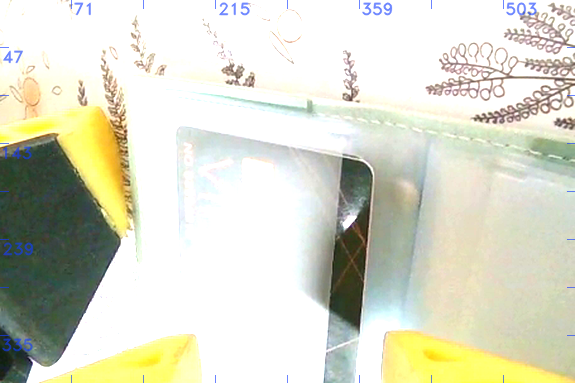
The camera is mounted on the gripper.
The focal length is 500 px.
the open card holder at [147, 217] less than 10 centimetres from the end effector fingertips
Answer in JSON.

{"estimate": true}

